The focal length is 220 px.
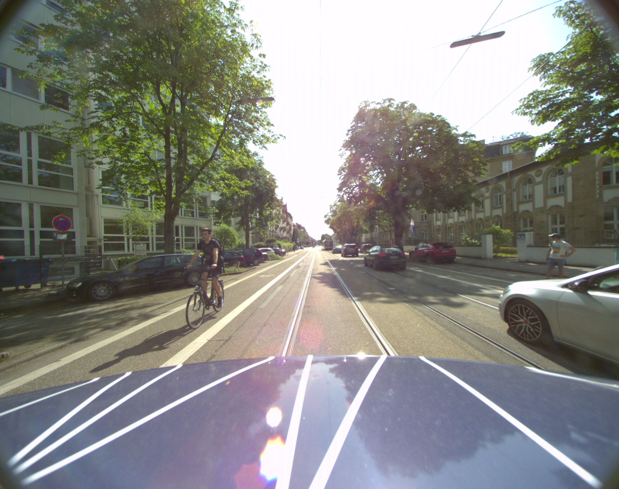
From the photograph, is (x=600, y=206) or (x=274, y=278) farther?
(x=600, y=206)

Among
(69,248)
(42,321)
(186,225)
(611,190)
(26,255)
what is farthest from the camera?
(186,225)

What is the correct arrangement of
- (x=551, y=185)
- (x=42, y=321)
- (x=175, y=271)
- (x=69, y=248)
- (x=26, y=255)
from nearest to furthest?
(x=42, y=321)
(x=175, y=271)
(x=26, y=255)
(x=69, y=248)
(x=551, y=185)

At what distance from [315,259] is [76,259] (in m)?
19.2

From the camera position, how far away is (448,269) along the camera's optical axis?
13600 mm

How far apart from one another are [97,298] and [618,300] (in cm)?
1131

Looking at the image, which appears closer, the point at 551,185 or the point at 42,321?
the point at 42,321

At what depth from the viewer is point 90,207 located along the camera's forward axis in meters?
16.6

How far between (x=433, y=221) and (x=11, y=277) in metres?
41.8

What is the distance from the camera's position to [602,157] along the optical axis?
6840 millimetres

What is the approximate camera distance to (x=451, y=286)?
26.7ft

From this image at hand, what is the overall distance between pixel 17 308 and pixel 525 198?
32.9 meters

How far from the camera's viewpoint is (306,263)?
817 inches

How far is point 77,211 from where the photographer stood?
41.7 ft

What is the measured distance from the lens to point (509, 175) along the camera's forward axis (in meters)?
21.0

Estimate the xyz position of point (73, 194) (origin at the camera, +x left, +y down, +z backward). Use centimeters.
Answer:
(1375, -307, -1262)

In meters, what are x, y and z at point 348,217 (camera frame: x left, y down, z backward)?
(-8.69, -6.92, -50.61)

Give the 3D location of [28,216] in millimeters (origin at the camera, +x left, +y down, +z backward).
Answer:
(14489, -1563, -11164)

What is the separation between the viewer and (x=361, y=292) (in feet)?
24.6

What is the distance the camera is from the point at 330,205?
70.8m

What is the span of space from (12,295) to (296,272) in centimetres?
1216

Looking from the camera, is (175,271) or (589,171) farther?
(589,171)

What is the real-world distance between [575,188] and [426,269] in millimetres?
13323
